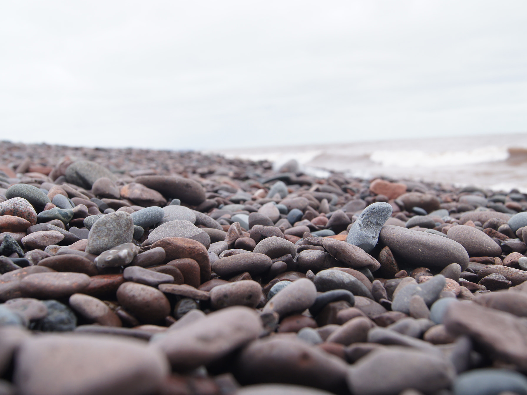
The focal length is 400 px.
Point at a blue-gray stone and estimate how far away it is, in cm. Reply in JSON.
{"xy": [420, 290], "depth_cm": 37.1}
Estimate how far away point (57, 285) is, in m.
0.342
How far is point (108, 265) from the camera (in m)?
0.383
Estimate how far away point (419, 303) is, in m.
0.358
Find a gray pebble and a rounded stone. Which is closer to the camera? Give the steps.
Gray pebble: at (369, 225), depth ≈ 47.7 cm
Rounded stone: at (290, 364), depth ≈ 26.2 cm
Compare the depths: 26.2 < 47.7
Closer: rounded stone
